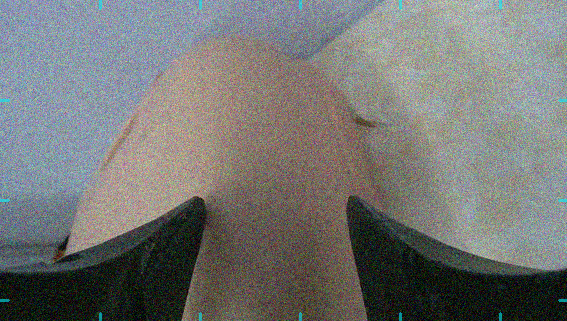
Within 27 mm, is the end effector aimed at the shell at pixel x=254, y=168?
yep
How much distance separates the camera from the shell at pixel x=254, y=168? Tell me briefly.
Close to 162 mm.
